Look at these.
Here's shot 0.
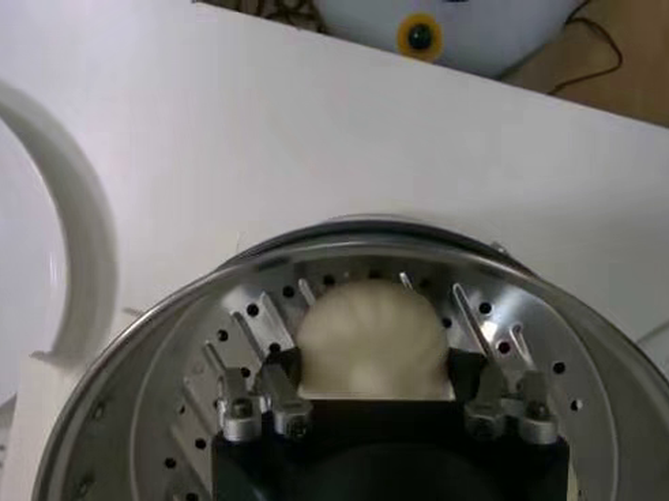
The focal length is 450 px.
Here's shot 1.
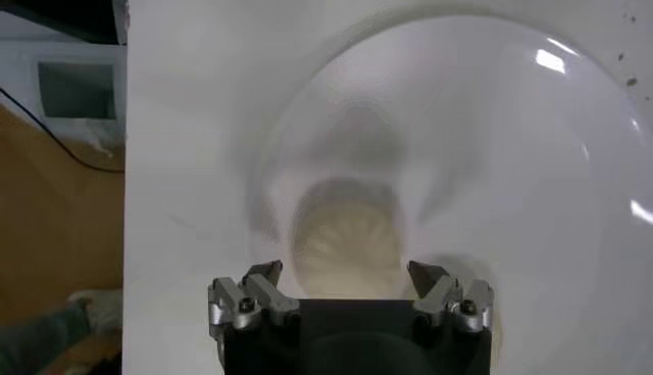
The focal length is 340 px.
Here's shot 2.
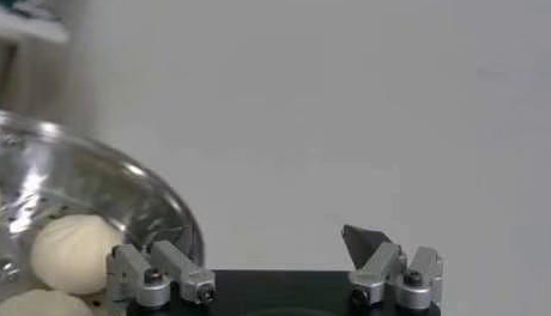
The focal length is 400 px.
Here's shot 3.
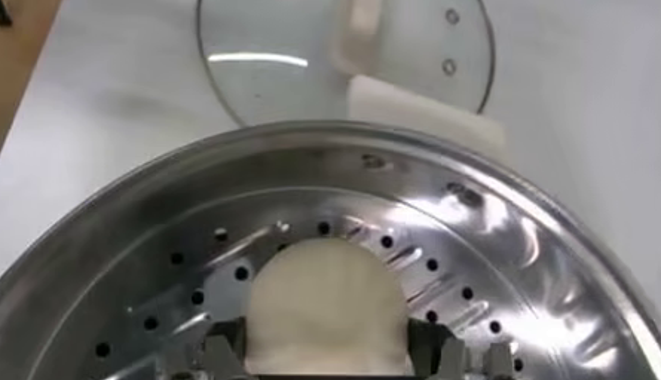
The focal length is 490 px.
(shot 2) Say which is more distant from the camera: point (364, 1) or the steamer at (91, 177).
Point (364, 1) sits farther back.
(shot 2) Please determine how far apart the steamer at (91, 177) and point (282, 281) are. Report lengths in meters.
It's about 0.332 metres.
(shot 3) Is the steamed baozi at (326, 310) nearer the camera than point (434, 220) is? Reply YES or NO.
YES.
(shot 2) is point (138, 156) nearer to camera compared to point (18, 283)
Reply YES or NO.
NO.
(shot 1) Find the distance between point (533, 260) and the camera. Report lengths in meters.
About 0.271 metres.
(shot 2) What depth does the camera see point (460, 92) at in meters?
It's roughly 0.417 metres from the lens.
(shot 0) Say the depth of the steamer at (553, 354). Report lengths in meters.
0.239 metres, roughly.
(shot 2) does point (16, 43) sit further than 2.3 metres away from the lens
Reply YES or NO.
NO.
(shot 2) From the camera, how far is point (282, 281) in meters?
Roughly 0.165 metres.
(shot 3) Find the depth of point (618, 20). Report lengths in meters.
Looks like 0.548 metres.
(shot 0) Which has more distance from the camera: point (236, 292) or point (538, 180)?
My answer is point (538, 180).
